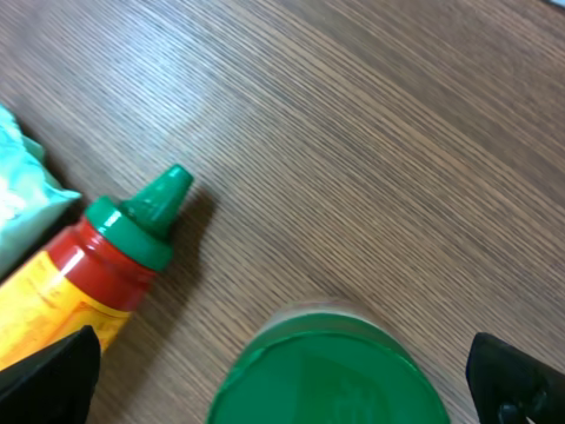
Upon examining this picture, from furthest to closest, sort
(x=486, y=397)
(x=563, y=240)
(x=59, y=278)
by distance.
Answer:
(x=563, y=240)
(x=59, y=278)
(x=486, y=397)

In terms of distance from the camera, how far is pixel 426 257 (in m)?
0.181

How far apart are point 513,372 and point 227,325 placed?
134mm

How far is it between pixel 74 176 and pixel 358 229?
0.494 ft

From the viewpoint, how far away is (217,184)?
0.194 m

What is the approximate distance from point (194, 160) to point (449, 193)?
5.02 inches

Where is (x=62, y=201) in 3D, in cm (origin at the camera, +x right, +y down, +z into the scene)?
(-10.4, -0.5, 18.1)

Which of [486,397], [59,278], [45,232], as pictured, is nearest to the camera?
[486,397]

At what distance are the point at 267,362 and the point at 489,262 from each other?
0.398ft

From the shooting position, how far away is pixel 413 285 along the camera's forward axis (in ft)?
0.591

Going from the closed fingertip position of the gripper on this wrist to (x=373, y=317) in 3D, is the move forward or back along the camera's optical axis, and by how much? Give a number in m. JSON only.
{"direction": "forward", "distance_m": 0.085}

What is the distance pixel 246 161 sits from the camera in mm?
194

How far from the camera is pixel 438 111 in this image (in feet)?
0.619

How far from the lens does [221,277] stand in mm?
189

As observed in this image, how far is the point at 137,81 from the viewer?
0.205 meters

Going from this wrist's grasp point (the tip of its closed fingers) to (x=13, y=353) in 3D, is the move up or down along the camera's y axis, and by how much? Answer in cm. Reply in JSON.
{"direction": "down", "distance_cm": 1.9}

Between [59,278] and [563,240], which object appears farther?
[563,240]

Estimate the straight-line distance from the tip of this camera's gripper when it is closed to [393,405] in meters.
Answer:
0.043

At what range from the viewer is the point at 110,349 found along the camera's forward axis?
0.190 m

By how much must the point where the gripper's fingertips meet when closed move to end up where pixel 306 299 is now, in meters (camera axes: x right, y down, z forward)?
(0.012, 0.008, 0.090)

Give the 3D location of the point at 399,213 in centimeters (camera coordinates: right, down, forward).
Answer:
(5.7, 0.1, 18.4)

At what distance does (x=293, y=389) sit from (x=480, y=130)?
0.150 meters

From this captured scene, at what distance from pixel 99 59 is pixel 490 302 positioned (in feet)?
0.775

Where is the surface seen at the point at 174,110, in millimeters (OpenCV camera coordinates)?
(-57, -54, 201)

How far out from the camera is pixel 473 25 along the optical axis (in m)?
0.192

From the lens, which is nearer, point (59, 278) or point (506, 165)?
point (59, 278)

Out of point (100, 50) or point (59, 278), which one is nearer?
point (59, 278)
